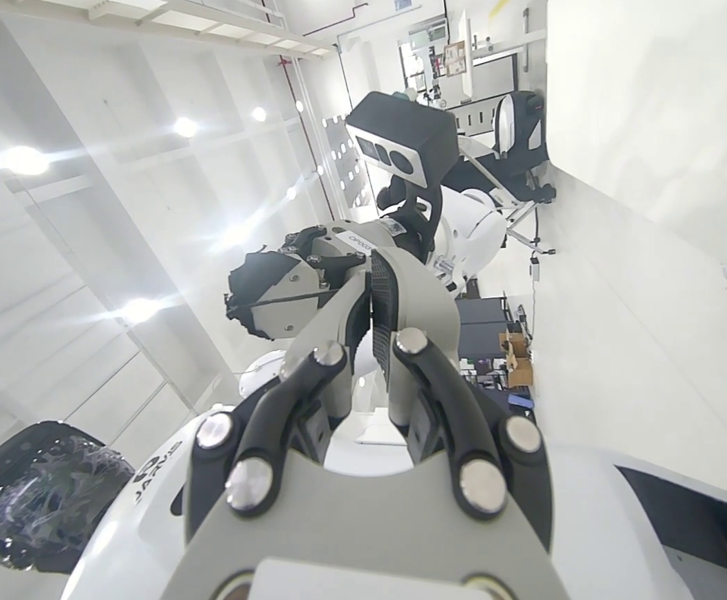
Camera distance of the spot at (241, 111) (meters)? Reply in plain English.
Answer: Roughly 5.15 m from the viewpoint.
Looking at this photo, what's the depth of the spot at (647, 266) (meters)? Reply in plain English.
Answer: Its depth is about 1.42 m.
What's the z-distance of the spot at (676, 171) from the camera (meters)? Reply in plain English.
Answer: It's 0.24 m away.
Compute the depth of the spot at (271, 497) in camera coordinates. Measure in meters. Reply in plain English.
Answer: The spot at (271, 497) sits about 0.06 m away.
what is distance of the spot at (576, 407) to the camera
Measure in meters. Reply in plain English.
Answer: It's roughly 2.74 m from the lens.
